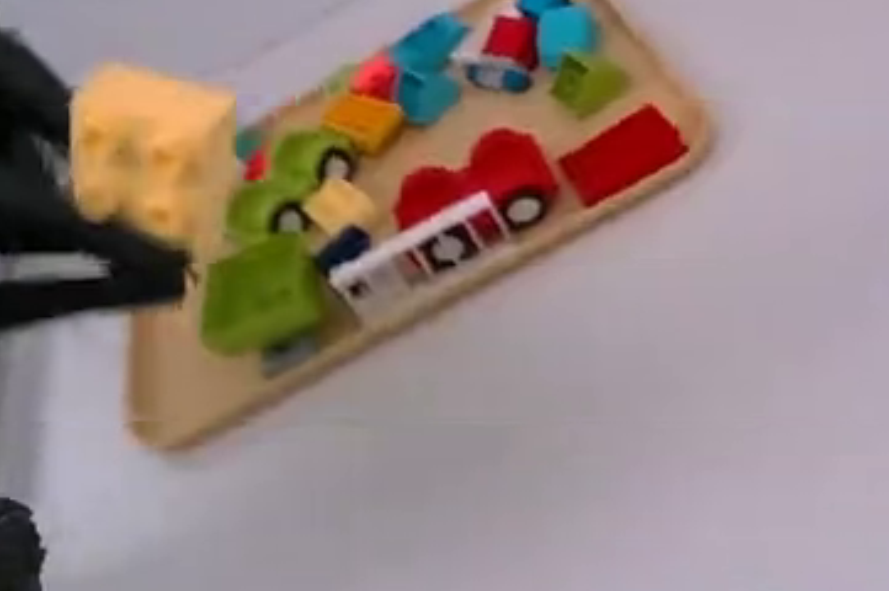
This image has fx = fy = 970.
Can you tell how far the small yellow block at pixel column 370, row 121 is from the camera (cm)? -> around 65.2 cm
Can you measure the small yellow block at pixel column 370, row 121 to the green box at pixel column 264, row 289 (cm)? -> around 14.5 cm
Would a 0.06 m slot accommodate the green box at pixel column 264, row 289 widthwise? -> nope
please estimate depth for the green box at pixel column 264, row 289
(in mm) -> around 565 mm
